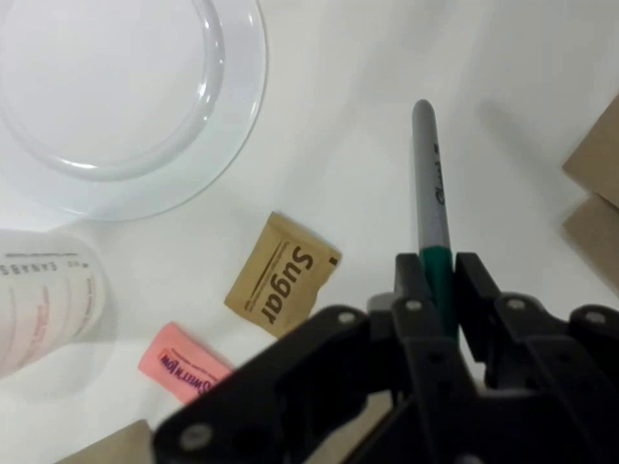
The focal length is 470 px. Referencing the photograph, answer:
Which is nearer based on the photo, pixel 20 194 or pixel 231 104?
pixel 231 104

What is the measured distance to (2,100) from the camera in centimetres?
30.6

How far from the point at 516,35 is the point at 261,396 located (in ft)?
0.834

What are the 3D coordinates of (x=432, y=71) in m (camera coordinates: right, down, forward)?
(0.071, -0.093, 0.269)

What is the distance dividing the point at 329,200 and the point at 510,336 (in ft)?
0.596

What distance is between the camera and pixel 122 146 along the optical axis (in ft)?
0.975

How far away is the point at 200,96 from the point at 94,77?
0.066 metres

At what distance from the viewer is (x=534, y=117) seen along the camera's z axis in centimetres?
26.0

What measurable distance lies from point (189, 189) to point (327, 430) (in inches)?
8.19

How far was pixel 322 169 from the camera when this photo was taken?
0.281m

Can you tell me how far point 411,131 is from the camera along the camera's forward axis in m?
0.272

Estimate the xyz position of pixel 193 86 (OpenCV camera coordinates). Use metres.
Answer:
(-0.068, -0.087, 0.289)

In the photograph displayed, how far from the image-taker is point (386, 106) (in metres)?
0.273

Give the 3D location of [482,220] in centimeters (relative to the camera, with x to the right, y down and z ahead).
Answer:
(10.0, -0.7, 26.6)

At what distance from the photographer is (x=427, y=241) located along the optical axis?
0.551ft

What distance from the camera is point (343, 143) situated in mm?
278

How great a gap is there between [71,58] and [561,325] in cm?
30.3

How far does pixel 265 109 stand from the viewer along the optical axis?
0.933ft

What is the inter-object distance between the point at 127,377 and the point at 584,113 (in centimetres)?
31.5

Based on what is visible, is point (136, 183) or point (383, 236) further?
point (136, 183)
